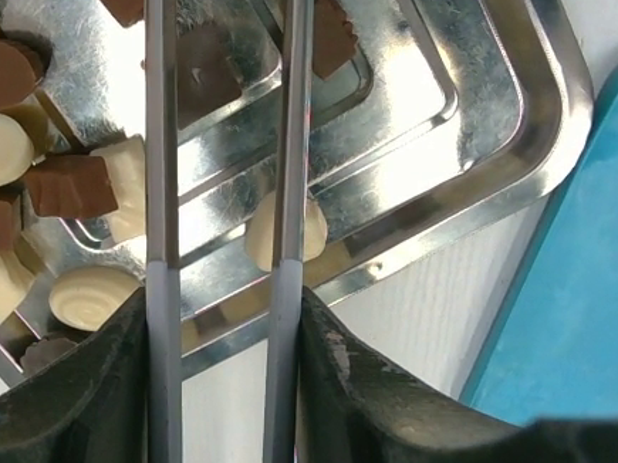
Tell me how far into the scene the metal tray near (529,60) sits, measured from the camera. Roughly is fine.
227 millimeters or so.
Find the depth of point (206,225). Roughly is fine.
It's roughly 243 millimeters from the lens.
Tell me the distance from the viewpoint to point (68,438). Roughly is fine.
61 millimeters, roughly.
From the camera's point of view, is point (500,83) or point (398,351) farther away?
It would be point (398,351).
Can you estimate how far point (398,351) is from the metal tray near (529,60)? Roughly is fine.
About 128 millimeters.
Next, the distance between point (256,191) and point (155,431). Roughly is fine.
About 136 millimeters apart.
